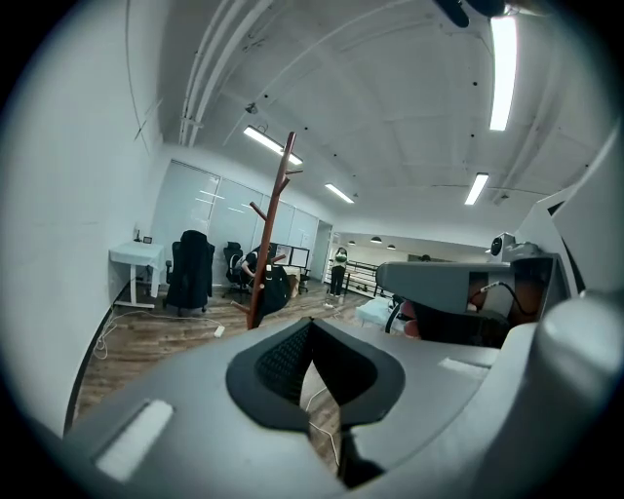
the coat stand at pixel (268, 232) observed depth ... 2 feet
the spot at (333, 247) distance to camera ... 19 feet
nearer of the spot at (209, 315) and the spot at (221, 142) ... The spot at (209, 315)
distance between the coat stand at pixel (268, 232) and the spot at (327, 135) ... 11 feet
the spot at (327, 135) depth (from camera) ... 9 feet
